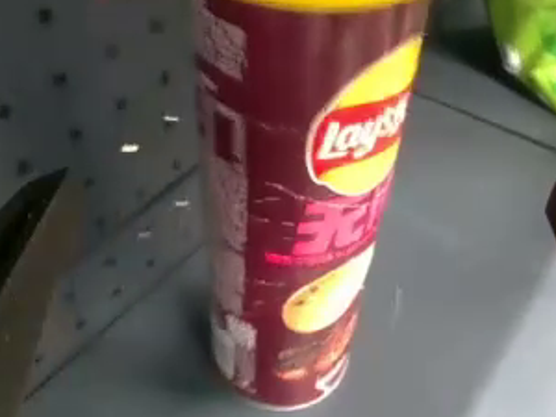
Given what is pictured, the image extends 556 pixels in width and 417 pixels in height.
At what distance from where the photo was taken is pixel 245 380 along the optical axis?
254mm

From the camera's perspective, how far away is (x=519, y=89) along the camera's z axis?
17.34 inches

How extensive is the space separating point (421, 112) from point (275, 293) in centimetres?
25.3

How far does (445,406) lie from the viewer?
27.0cm

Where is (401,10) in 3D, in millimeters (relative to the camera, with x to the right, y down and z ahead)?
(29, -47, 144)

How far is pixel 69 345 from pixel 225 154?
0.489 feet

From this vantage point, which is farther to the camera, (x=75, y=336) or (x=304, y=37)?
(x=75, y=336)

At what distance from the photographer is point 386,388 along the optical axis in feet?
0.905

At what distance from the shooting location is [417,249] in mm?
336

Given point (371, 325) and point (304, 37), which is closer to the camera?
point (304, 37)

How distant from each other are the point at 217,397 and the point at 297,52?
0.175 meters

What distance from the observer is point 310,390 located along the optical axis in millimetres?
257

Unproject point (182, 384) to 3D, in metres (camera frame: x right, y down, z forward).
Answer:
(-0.043, 0.080, 0.269)

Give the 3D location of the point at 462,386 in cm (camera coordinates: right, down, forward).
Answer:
(8.5, 8.2, 27.8)

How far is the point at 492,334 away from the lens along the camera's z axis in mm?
299

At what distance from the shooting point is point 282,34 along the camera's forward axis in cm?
14.1

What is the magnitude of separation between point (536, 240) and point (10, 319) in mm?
316

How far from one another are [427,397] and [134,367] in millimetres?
134

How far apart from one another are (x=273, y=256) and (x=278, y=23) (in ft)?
0.266

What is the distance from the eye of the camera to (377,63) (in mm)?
151
